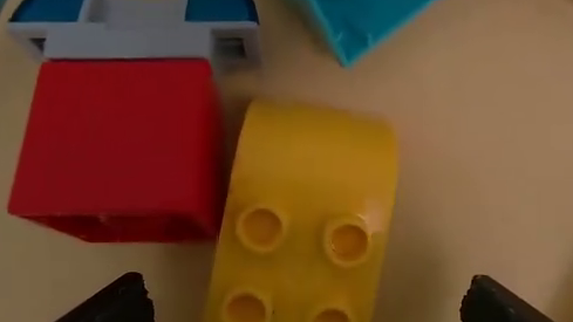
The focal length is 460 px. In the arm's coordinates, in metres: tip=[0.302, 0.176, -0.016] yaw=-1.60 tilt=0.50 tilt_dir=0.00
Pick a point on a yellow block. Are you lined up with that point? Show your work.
Yellow block: pixel (299, 246)
Going straight down, the gripper lands at: (305, 300)
Offset right in the image: about -0.001 m
Offset up in the image: about 0.013 m
Image right, in the arm's axes = (cos(yaw), sin(yaw)) = (cos(-1.60), sin(-1.60)) = (-0.029, -1.000)
Image up, in the arm's axes = (-sin(yaw), cos(yaw)) = (1.000, -0.029)
Move = offset right * image right + offset up * image up = -0.001 * (-0.029, -1.000) + 0.013 * (1.000, -0.029) = (0.013, 0.001) m
Target = tip + move = (0.302, 0.176) + (0.013, 0.001) = (0.315, 0.177) m
Length of the move = sqrt(0.013^2 + 0.001^2) = 0.013 m
Lined up (within 0.02 m)? 0.013 < 0.02, so yes
